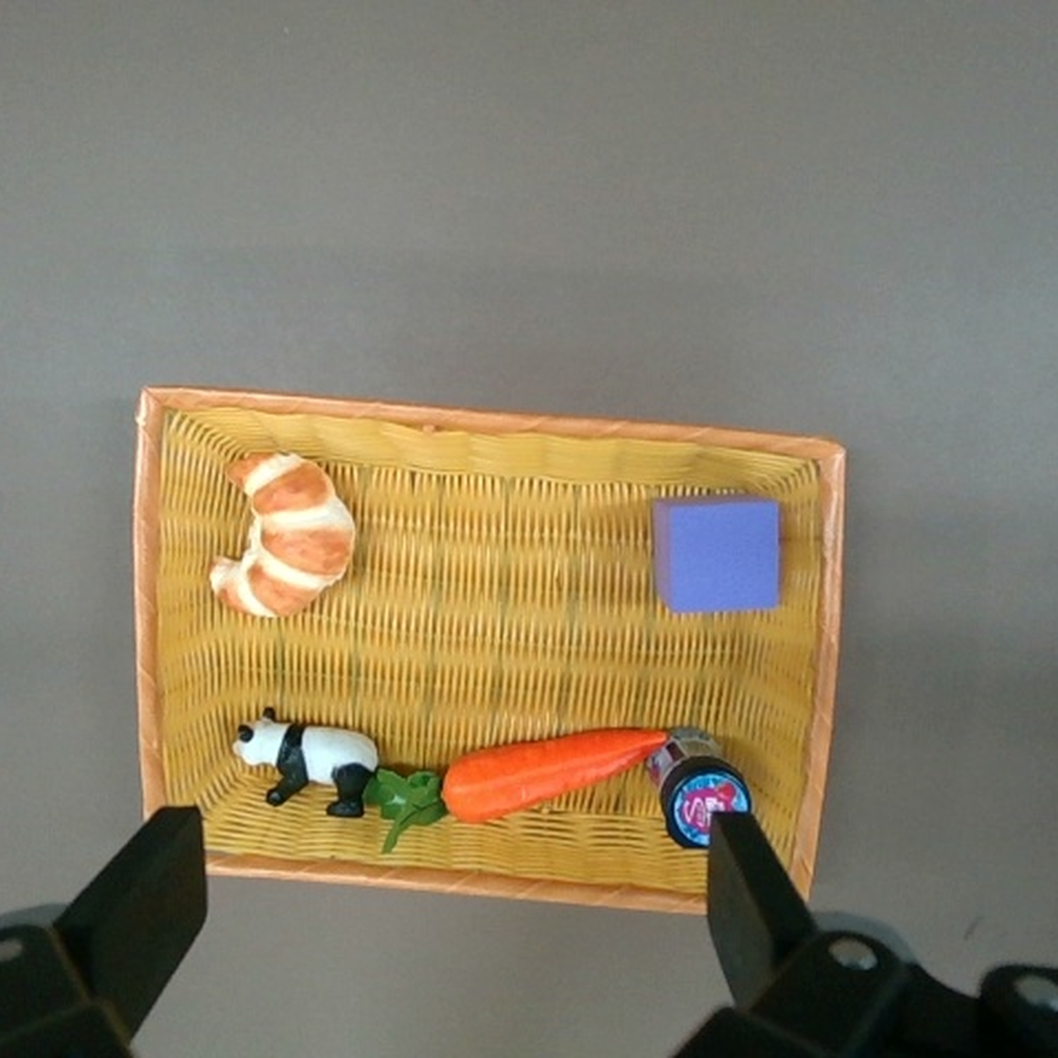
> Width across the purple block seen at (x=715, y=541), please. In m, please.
about 0.068m
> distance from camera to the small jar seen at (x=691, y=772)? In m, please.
about 0.472m
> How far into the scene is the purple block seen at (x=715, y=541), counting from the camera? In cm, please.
about 47.1cm
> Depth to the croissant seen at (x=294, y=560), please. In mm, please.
about 488mm
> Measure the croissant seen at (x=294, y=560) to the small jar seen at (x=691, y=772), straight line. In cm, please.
about 25.2cm
